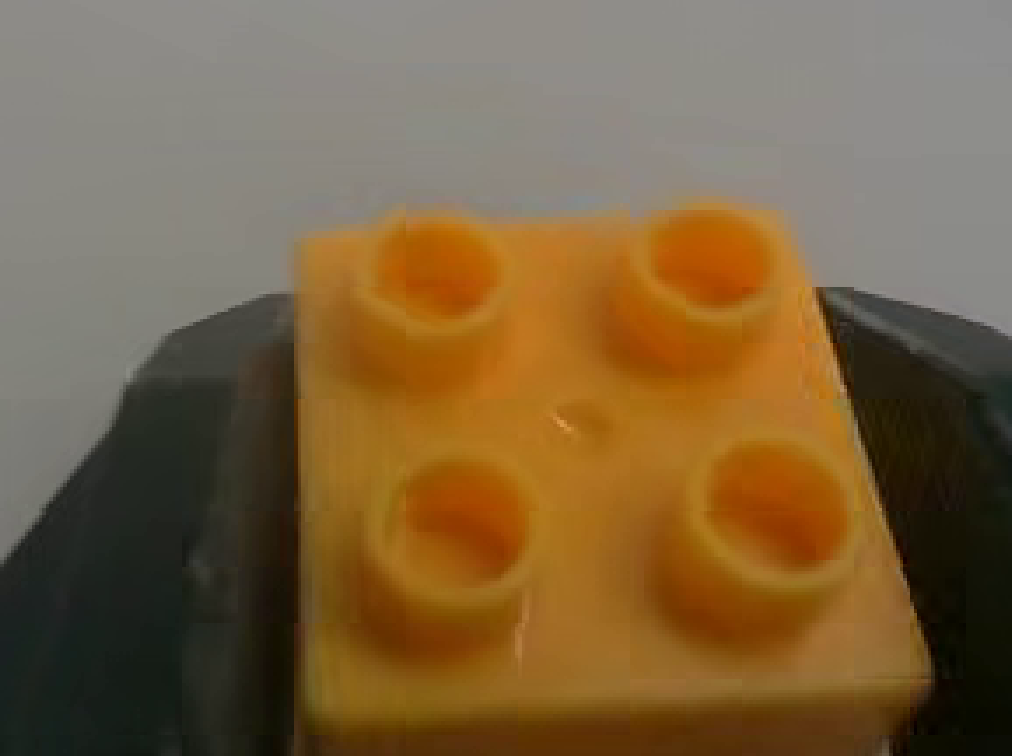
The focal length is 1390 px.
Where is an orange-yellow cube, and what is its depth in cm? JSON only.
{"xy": [611, 635], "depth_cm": 7.1}
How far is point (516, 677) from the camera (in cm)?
7.0
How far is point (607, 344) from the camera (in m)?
0.082
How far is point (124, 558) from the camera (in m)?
0.065
